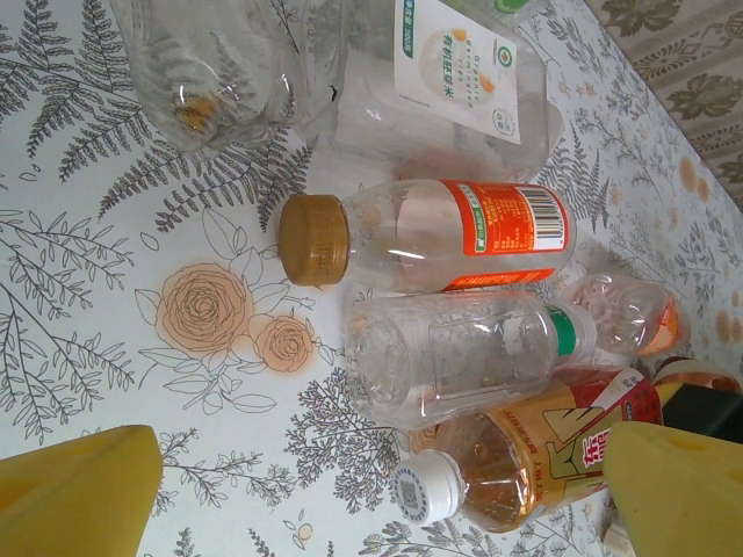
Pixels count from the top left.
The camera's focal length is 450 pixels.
Query: If the image were rotated 180 degrees, which side would the orange label at [506, 217] be on, left or right?
Result: left
Query: Which way would a fan aimed from the gold cap at [314, 226] at the white label at [455, 69] push the air, left or right as seen by the camera?
Result: right
Query: Suppose the gold cap at [314, 226] stays put and the orange label at [506, 217] gets nudged toward it. Seen from the camera, does the orange label at [506, 217] slide right or left?
Result: left
